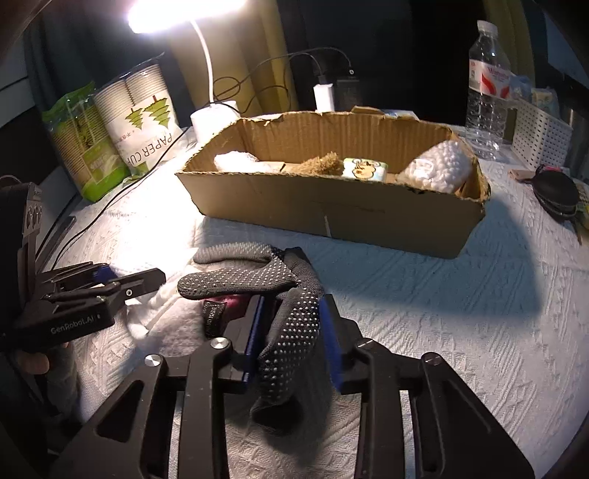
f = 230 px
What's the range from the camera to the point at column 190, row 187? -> The camera is 20.1 cm from the point at column 190, row 187.
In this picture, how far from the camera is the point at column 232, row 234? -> The camera is 21.7 cm from the point at column 232, row 234.
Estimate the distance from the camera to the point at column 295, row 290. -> The depth is 12.5 cm.
